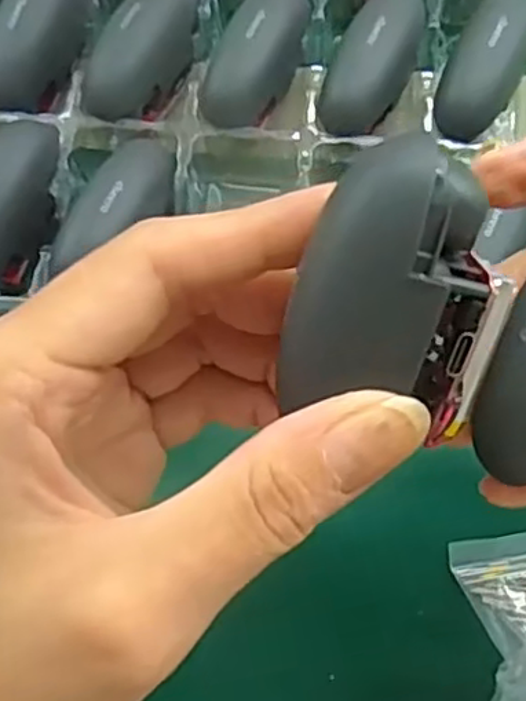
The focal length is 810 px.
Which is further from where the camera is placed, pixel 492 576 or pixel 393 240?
pixel 492 576

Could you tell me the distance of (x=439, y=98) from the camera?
0.293m

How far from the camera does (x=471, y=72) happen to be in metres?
0.286

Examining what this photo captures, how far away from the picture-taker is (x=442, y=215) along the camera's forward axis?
138 mm

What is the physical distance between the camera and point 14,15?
297 millimetres

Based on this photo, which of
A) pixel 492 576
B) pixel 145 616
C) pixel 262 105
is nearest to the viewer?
pixel 145 616

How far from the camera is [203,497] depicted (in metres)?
0.139

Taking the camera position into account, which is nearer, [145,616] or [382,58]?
[145,616]

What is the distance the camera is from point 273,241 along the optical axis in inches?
6.08

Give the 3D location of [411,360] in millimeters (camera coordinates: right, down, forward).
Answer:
(27, 2, 147)

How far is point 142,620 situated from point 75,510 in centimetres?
2.6

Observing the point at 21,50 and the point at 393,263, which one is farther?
the point at 21,50

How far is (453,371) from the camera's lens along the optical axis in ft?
0.489

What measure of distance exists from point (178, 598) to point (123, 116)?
0.212 m

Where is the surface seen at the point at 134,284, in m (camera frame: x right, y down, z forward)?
(-0.023, -0.012, 0.150)

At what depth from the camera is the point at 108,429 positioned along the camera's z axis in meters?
0.178

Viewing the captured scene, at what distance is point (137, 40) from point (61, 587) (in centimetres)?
22.3

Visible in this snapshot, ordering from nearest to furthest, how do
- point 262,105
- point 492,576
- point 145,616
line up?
point 145,616
point 492,576
point 262,105

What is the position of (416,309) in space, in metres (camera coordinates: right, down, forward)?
(0.027, -0.007, 0.143)

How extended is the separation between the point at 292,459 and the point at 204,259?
41 millimetres

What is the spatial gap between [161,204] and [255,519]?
0.177 m

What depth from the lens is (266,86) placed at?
0.300 meters

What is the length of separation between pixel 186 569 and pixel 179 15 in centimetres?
23.8
